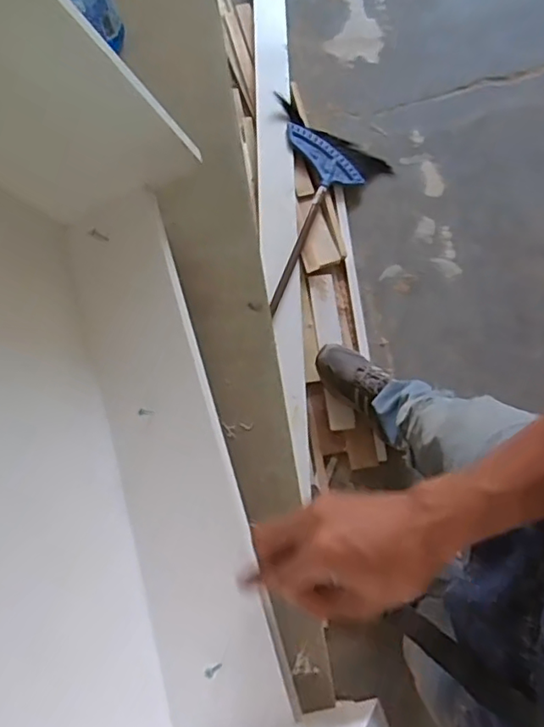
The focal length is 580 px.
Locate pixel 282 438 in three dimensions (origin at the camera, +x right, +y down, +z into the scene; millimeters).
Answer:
(9, 70, 559)

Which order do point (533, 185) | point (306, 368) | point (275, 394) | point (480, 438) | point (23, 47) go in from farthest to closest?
point (533, 185) → point (306, 368) → point (480, 438) → point (275, 394) → point (23, 47)

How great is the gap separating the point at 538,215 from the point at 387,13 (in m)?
0.749

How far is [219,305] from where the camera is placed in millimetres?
588

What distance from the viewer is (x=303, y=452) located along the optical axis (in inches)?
49.95

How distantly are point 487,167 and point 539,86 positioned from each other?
274mm

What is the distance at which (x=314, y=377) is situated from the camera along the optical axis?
51.04 inches

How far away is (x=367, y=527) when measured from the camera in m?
0.418

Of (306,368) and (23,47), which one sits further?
(306,368)

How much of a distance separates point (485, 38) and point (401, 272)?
793 mm

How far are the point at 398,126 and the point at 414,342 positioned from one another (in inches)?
23.36

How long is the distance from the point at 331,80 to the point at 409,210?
1.517 feet

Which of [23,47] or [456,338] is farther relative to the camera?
[456,338]

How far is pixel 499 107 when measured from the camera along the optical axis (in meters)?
1.523

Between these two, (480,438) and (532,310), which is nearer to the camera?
(480,438)

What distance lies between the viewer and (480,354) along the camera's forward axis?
1.376m

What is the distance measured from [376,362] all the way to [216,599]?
0.936 metres

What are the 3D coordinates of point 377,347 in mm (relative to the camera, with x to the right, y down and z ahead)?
(243, -40, 1376)

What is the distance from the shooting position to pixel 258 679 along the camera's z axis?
1.529ft

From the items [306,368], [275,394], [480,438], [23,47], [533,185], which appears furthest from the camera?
[533,185]

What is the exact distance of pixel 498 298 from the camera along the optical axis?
140.5 cm

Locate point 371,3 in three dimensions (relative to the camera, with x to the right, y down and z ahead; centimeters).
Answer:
(29.3, -105.3, 165.7)

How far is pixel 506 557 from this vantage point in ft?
1.549
